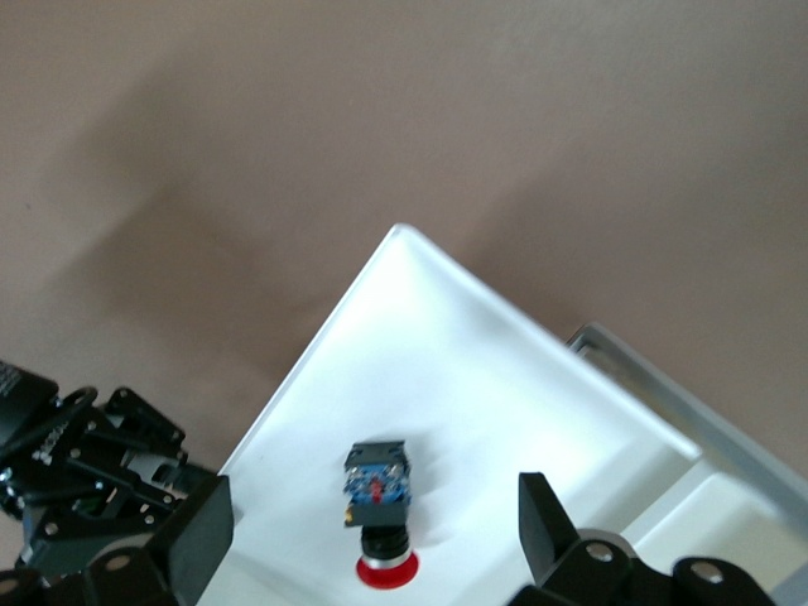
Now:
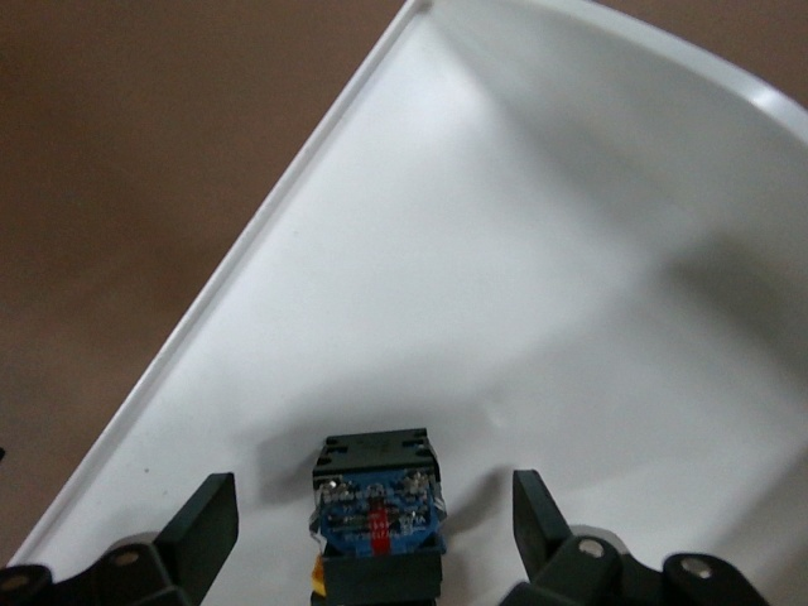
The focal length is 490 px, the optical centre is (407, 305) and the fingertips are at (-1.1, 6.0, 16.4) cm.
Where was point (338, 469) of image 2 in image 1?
[357, 462]
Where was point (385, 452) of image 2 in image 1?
[380, 455]
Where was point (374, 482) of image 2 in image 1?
[373, 469]
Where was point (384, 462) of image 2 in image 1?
[379, 460]
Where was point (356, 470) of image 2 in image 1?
[365, 463]
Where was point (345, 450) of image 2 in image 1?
[361, 452]
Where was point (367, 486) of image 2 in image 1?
[370, 471]
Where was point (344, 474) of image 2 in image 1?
[359, 465]
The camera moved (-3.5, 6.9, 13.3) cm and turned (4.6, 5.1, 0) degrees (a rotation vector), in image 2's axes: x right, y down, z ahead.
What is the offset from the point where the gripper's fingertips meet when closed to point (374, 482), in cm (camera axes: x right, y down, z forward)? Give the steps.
Match in image 1: (373, 469)
Lens distortion: small
With the camera's turn undone = (373, 469) rotated by (-4.6, -5.1, 0) degrees = (327, 516)
Disparity in x = 327 − 374 = -47 px
Pixels from centre = 327 − 407 = -80 px
Depth = (focal length × move right − pixels from centre × move ahead) ÷ disparity = (490 × (-3.5) − (-80) × 13.3) ÷ (-47) = (-1715 − (-1064)) ÷ (-47) = -651 ÷ (-47) = 13.9 cm
Right of the camera = (x − centre x) × depth ÷ focal length = (374 − 407) × 13.9 ÷ 490 = -0.9 cm
Down from the camera = (y − centre y) × depth ÷ focal length = (482 − 305) × 13.9 ÷ 490 = 5.0 cm
Offset = (right, down, depth) − fingertips = (-0.9, 5.0, 13.9) − (-1.1, 6.0, 16.4) = (0.2, -1.0, -2.5) cm
Would closing now pinch that exact spot? maybe
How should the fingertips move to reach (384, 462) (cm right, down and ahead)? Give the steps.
Match in image 1: (379, 460)
Lens distortion: small
With the camera's turn undone = (379, 460) rotated by (-4.6, -5.1, 0) degrees = (333, 506)
Disparity in x = 333 − 384 = -51 px
Pixels from centre = 333 − 407 = -74 px
Depth = (focal length × move right − pixels from centre × move ahead) ÷ disparity = (490 × (-3.5) − (-74) × 13.3) ÷ (-51) = (-1715 − (-984.2)) ÷ (-51) = -730.8 ÷ (-51) = 14.3 cm
Right of the camera = (x − centre x) × depth ÷ focal length = (384 − 407) × 14.3 ÷ 490 = -0.7 cm
Down from the camera = (y − centre y) × depth ÷ focal length = (462 − 305) × 14.3 ÷ 490 = 4.6 cm
Offset = (right, down, depth) − fingertips = (-0.7, 4.6, 14.3) − (-1.1, 6.0, 16.4) = (0.4, -1.4, -2.1) cm
Would closing now pinch that exact spot? maybe
